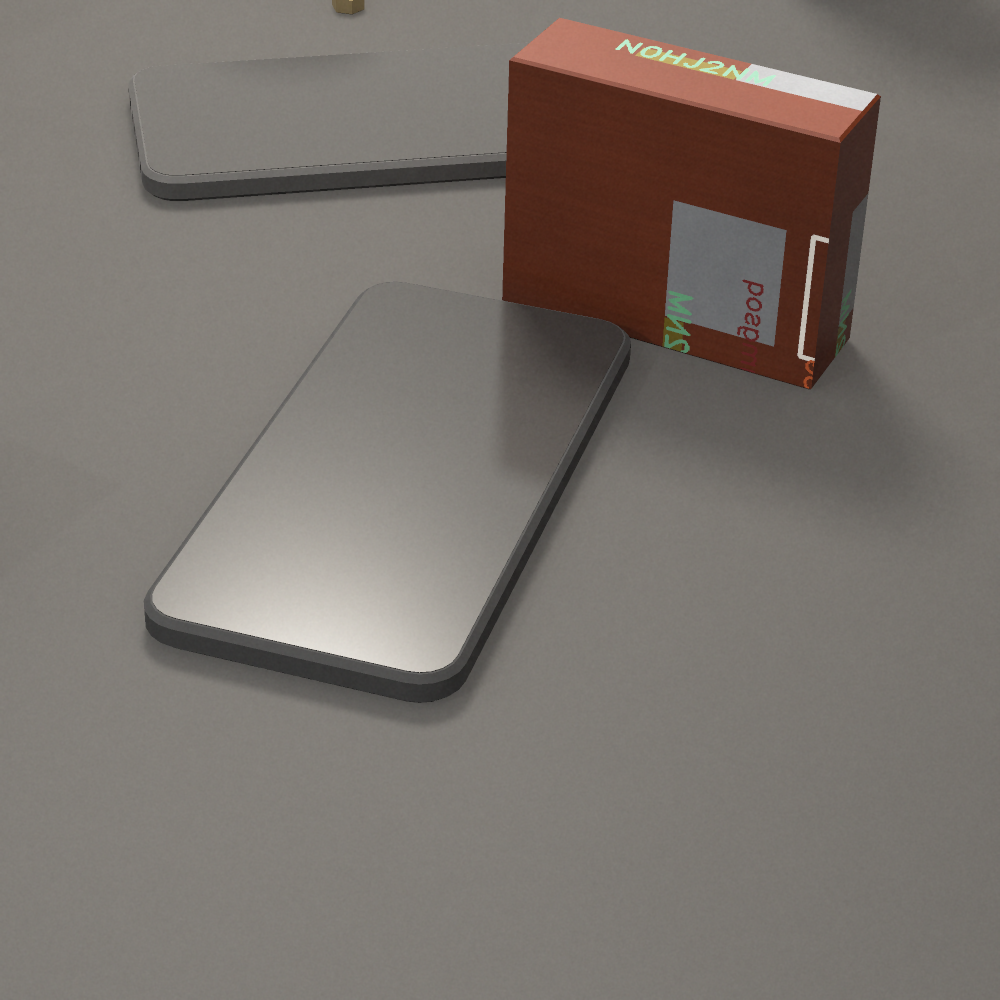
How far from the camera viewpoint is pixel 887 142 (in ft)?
2.427

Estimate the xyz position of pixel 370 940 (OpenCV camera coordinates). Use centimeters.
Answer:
(-2.5, 8.5, 46.9)

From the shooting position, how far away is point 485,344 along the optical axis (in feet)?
2.056

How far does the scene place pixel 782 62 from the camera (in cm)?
78.3

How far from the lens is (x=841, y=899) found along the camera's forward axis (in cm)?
48.1

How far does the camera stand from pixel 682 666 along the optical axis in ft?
1.762

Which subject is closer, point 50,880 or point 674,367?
point 50,880

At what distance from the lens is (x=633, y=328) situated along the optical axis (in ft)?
2.110

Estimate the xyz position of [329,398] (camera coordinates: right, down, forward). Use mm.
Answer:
(-42, -25, 605)

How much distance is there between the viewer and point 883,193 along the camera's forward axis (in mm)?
714

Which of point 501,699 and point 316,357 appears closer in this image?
point 501,699

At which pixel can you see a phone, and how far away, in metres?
[322,122], 0.723 metres

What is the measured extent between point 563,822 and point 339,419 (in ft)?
0.467

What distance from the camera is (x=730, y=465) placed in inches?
23.62

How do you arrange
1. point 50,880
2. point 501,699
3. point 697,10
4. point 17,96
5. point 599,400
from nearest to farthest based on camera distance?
1. point 50,880
2. point 501,699
3. point 599,400
4. point 17,96
5. point 697,10

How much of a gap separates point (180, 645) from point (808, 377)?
186 millimetres

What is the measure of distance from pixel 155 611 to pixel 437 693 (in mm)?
66

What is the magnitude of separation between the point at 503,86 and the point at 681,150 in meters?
0.150
